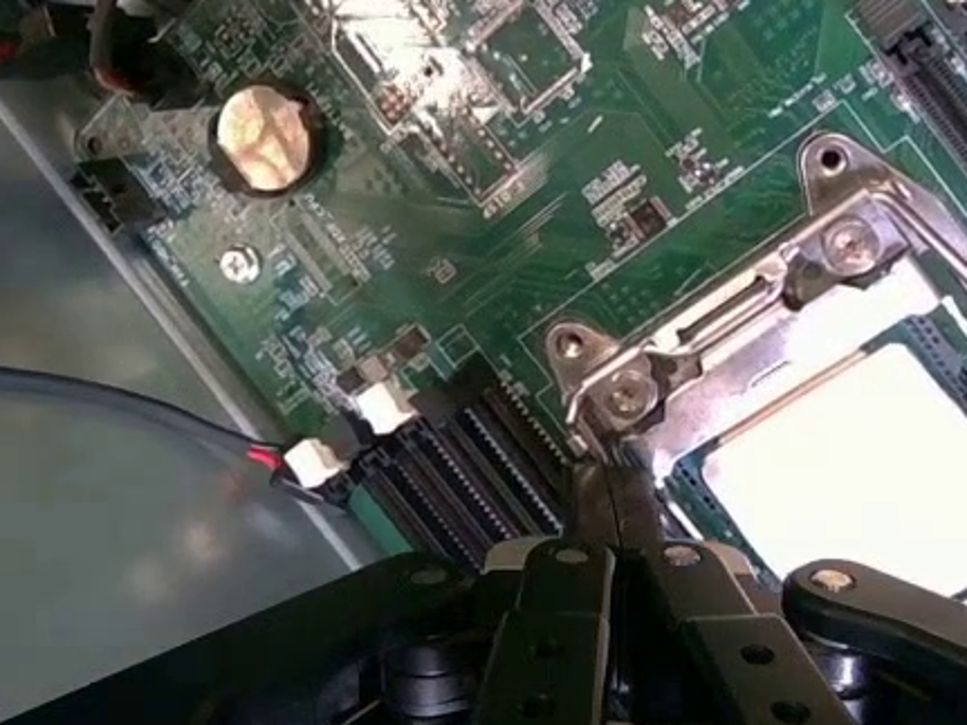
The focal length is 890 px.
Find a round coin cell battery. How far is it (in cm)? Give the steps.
Location: (265, 138)
Edges: (255, 194), (277, 84)
Size in pixels = sqrt((277 - 255)^2 + (194 - 84)^2) = 112 px
True size: about 2.2 cm
Depth = focal length * true size / size in pixels = 890 * 2.2 / 112 = 17.5 cm
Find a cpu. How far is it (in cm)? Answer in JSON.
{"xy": [862, 467], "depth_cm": 14.9}
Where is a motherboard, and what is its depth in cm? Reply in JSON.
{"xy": [562, 48], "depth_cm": 15.5}
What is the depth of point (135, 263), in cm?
18.4
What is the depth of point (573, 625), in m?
0.094
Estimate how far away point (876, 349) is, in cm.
14.6
